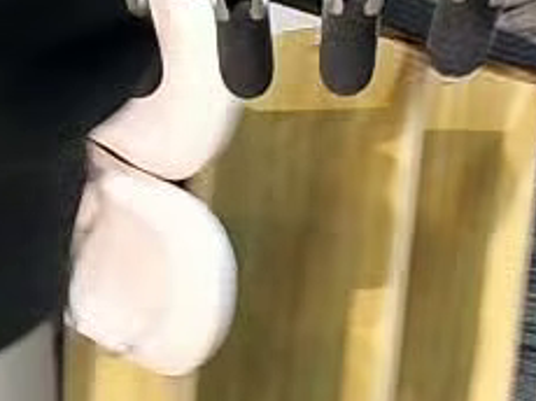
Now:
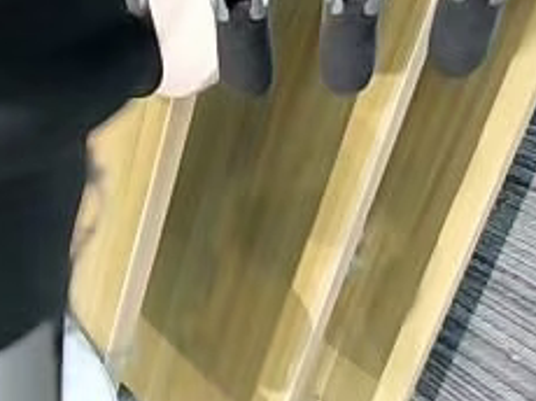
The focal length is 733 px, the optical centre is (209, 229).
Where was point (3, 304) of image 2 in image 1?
on the gripper
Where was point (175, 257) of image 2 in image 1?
out of view
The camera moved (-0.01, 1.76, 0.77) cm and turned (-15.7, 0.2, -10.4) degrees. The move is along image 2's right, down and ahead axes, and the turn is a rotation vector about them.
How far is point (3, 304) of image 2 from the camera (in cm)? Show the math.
Same point in image 1: it moves with the camera, so can't triangulate
Depth ≈ 6.0 cm
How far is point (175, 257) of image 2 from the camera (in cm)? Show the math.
Same point in image 1: out of view, so can't triangulate
Depth ≈ 62.9 cm
